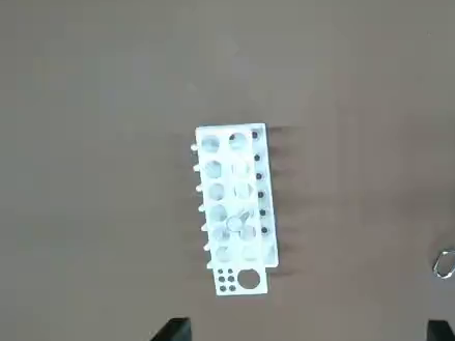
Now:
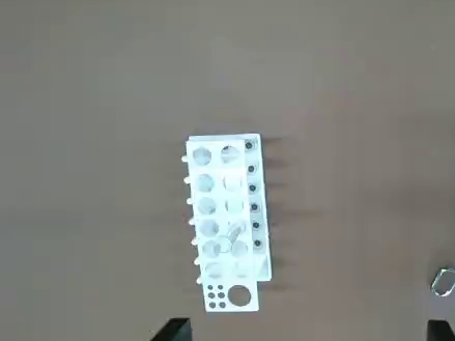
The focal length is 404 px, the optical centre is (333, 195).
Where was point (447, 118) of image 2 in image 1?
[445, 105]
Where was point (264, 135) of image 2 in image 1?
[269, 125]
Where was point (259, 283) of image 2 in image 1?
[267, 268]
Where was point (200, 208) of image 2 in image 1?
[210, 195]
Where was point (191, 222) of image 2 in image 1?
[201, 209]
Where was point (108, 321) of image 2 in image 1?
[120, 310]
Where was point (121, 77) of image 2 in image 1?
[130, 71]
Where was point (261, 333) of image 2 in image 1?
[269, 318]
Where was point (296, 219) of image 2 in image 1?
[302, 205]
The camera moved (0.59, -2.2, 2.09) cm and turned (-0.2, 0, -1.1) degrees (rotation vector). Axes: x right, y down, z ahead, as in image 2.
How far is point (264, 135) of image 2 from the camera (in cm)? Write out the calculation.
Same point in image 1: (269, 125)
Lens distortion: small
Corrected for the turn = (269, 125) rotated by (0.2, 0, 1.1) degrees = (270, 122)
Parallax in y = 122 - 135 = -13 px
Pixels from centre = 122 - 195 = -73 px
Depth = (focal length * move down - pixels from centre * move ahead) / parallax = (404 * (-2.2) - (-73) * 2.09) / (-13) = (-888.8 - (-152.57)) / (-13) = -736.23 / (-13) = 56.6 cm
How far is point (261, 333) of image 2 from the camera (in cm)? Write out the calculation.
Same point in image 1: (269, 318)
Lens distortion: small
Corrected for the turn = (269, 318) rotated by (0.2, 0, 1.1) degrees = (267, 315)
Parallax in y = 315 - 333 = -18 px
Pixels from centre = 315 - 195 = 120 px
Depth = (focal length * move down - pixels from centre * move ahead) / parallax = (404 * (-2.2) - 120 * 2.09) / (-18) = (-888.8 - 250.8) / (-18) = -1139.6 / (-18) = 63.3 cm
